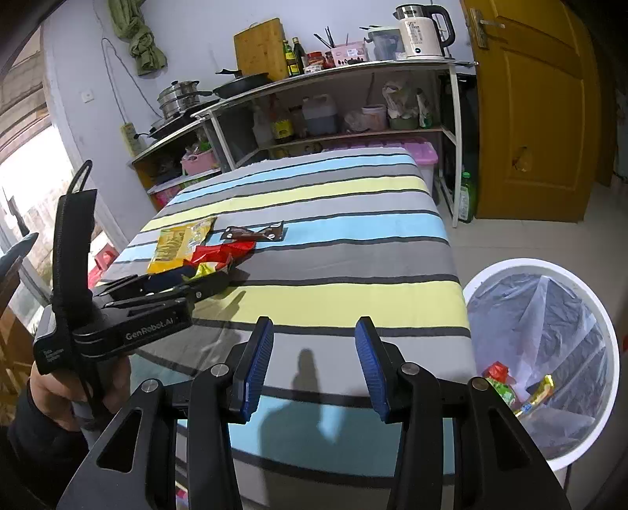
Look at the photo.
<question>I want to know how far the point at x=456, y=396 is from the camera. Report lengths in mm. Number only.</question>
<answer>64</answer>
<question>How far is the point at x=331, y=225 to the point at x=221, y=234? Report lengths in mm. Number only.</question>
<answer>162</answer>
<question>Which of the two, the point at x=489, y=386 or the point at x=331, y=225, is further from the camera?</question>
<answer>point at x=331, y=225</answer>
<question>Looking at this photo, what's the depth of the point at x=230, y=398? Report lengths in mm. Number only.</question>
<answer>67</answer>
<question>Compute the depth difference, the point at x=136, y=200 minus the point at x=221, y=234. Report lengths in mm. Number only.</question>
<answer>867</answer>
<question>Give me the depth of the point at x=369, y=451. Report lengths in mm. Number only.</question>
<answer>103</answer>
